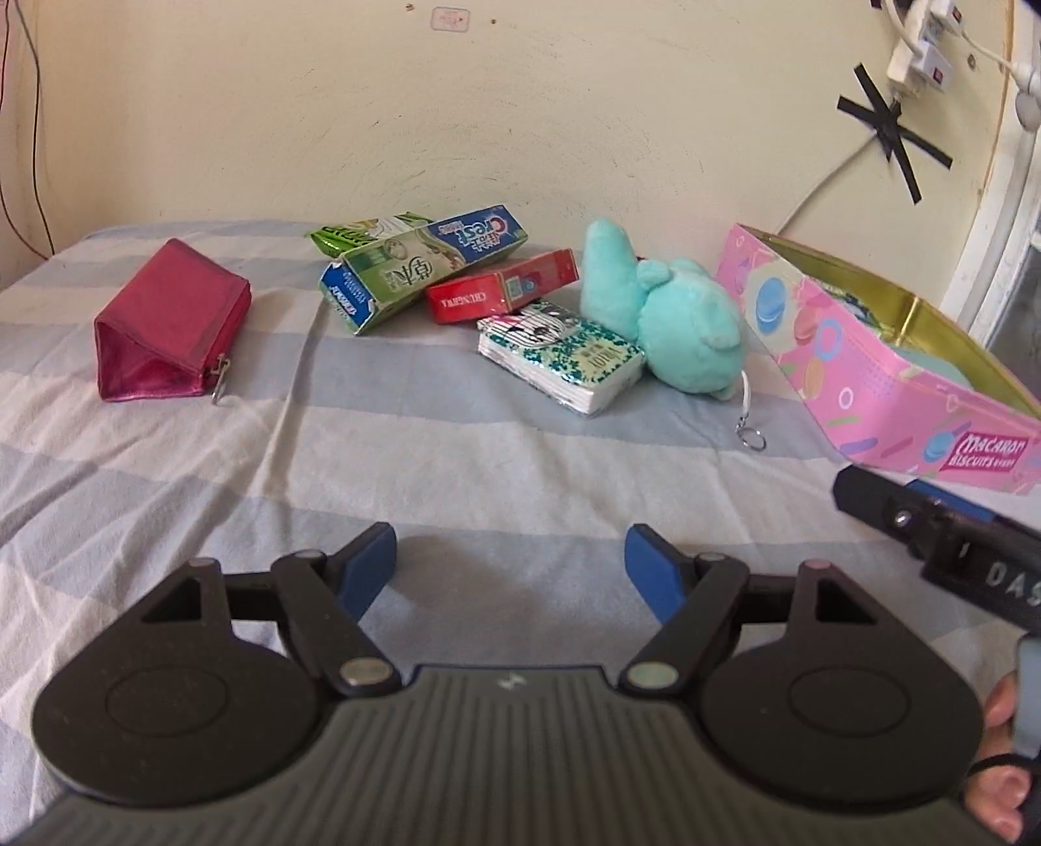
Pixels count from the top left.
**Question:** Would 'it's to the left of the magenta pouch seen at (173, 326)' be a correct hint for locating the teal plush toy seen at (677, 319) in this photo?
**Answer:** no

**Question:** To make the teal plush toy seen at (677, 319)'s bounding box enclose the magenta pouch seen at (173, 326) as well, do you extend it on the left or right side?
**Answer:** left

